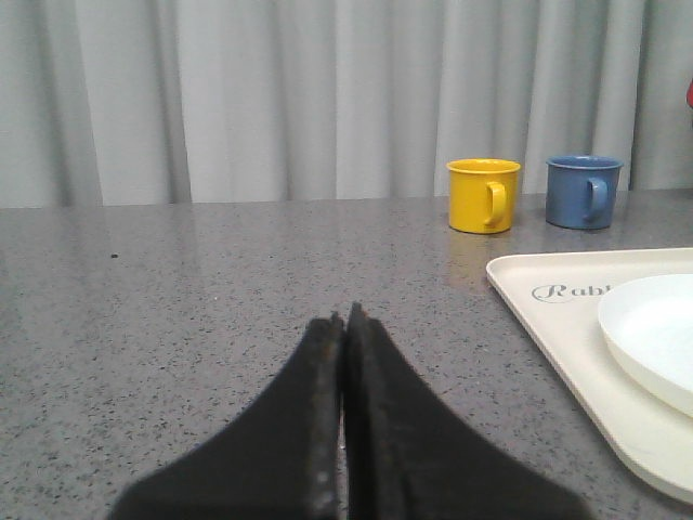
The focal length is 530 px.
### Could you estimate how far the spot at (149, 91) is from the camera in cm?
68.8

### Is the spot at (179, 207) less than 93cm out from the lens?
Yes

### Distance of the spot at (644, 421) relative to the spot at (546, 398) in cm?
4.5

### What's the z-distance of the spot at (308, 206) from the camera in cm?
70.5

